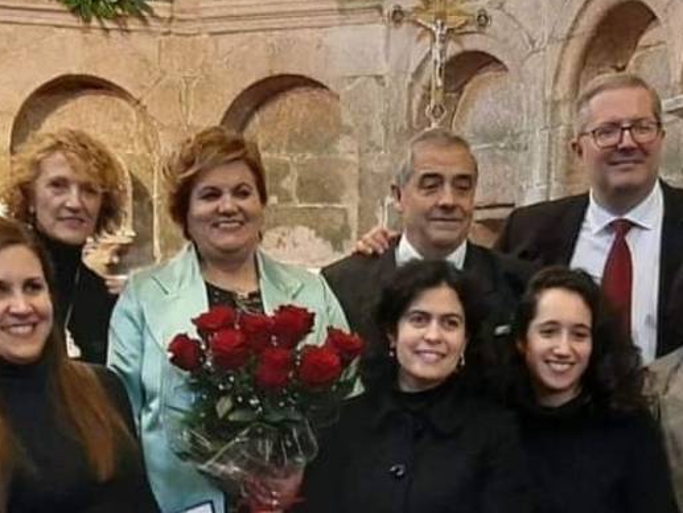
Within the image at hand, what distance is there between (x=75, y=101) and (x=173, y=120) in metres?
0.70

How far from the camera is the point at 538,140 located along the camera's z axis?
18.3 ft

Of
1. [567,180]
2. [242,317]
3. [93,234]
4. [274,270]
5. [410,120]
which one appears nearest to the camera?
[242,317]

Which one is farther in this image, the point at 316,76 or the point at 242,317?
the point at 316,76

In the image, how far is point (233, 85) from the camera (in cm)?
695

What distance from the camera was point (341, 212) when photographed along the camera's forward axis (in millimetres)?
7011

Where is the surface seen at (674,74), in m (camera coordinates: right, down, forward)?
(1.42, -0.78, 4.50)

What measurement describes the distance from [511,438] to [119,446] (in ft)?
2.22

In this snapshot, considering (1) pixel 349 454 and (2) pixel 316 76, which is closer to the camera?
(1) pixel 349 454

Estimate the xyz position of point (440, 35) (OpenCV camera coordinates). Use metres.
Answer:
(0.57, -1.28, 6.04)

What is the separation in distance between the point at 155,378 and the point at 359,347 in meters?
0.49

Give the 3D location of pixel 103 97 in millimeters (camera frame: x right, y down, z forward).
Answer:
(-1624, -1086, 7066)

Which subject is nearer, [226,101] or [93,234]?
[93,234]

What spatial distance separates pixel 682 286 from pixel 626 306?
31 centimetres

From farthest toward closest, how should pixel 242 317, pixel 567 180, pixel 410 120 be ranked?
pixel 410 120 > pixel 567 180 > pixel 242 317

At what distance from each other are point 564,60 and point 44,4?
11.0ft

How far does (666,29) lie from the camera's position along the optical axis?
15.2 feet

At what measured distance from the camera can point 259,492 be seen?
1674mm

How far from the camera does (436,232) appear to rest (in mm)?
2298

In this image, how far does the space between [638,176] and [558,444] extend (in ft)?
2.31

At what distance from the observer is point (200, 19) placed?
6.95 meters

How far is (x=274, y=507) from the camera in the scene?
1.69 m

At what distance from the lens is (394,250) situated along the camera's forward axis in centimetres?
245
